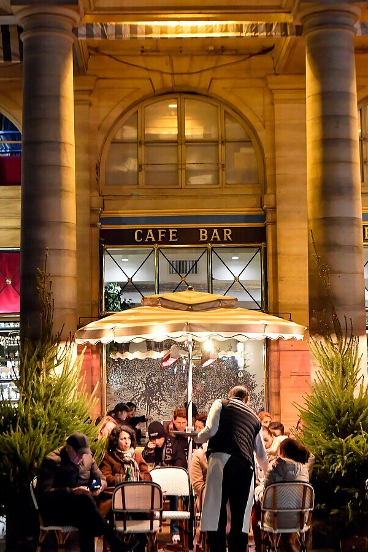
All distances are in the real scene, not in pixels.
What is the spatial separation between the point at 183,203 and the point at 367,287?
419 centimetres

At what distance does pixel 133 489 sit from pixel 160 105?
1070cm

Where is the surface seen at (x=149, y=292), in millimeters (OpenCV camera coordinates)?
(-697, 333, 16396)

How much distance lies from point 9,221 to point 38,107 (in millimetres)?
4636

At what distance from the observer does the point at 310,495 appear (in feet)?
27.3

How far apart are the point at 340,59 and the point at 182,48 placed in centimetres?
504

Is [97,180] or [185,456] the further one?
[97,180]

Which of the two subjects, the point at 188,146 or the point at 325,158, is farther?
the point at 188,146

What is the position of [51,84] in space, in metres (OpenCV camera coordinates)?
(-2.06, -2.96, 12.43)

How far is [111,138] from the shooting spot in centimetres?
1701

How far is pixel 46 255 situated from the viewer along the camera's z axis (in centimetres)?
1197

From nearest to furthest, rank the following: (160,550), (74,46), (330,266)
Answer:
(160,550) < (330,266) < (74,46)

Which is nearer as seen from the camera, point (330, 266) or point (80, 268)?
point (330, 266)

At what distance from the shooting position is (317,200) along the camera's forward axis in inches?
486

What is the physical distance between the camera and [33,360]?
10.4m

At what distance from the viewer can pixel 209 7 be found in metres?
13.0

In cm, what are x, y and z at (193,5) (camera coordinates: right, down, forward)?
(15, -434, 1292)

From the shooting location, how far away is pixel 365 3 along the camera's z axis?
12.6 m

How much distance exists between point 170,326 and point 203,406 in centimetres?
601

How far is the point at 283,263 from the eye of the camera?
16296mm

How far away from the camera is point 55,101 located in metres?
12.4

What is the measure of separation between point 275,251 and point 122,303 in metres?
3.30

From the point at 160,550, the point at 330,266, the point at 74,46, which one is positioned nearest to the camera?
the point at 160,550
